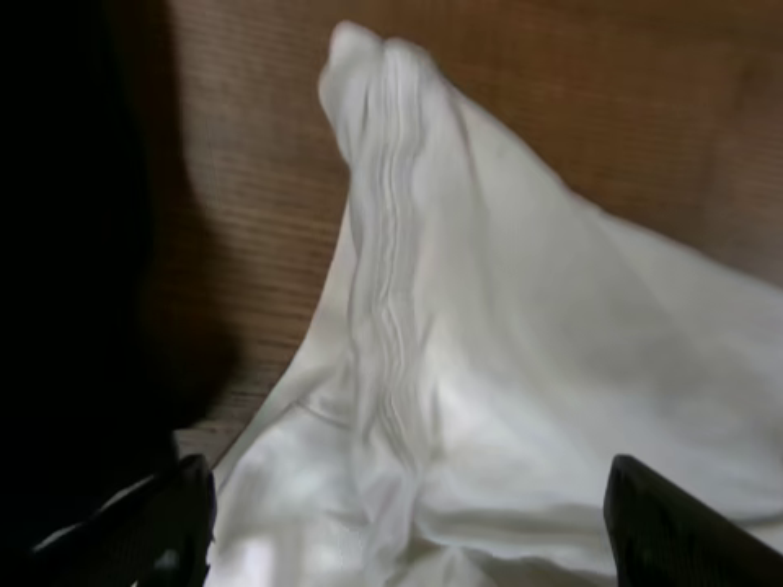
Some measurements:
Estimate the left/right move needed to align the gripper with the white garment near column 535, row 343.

right: 35 millimeters

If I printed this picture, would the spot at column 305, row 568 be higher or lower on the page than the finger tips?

lower

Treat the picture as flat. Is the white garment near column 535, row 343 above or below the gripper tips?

above

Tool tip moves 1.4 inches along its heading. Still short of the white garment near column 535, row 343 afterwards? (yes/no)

yes

